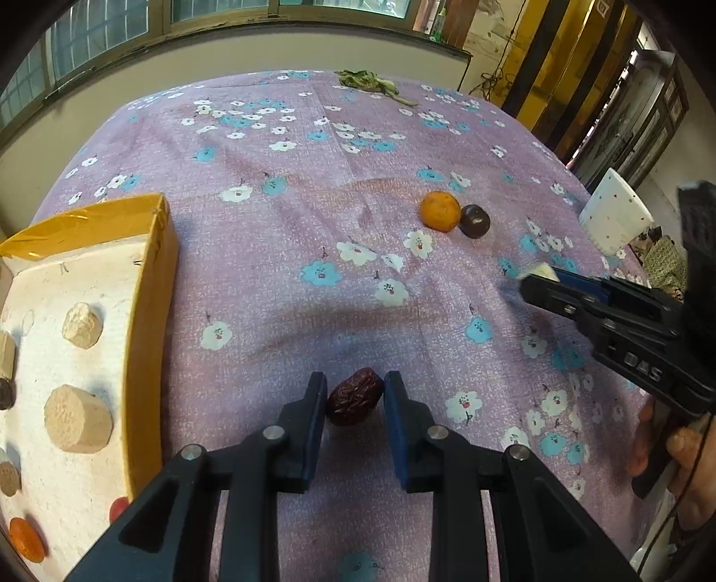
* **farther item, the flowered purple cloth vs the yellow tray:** the flowered purple cloth
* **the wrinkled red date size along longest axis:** 3 centimetres
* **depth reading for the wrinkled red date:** 11 centimetres
